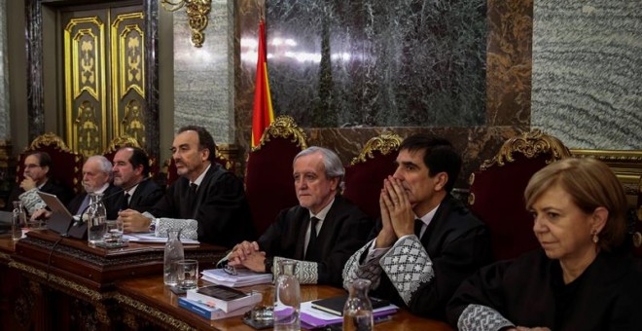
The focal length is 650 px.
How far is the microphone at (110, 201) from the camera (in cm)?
309.8
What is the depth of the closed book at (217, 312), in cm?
206.6
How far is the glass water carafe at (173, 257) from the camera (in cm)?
252.5
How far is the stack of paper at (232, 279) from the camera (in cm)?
249.4
